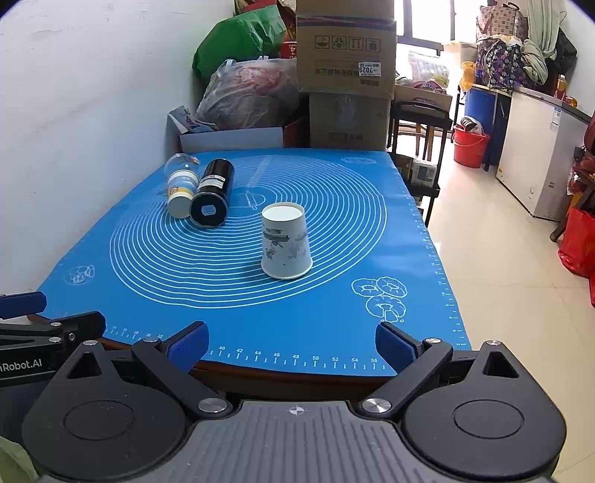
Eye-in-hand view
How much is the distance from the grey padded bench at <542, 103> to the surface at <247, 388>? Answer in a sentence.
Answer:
I can't find the grey padded bench in this picture.
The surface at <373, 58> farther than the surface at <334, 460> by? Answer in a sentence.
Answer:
The distance from the camera to the surface at <373, 58> exceeds that to the surface at <334, 460> by 520 mm.
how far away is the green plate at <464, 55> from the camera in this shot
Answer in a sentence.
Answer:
I can't see the green plate here.
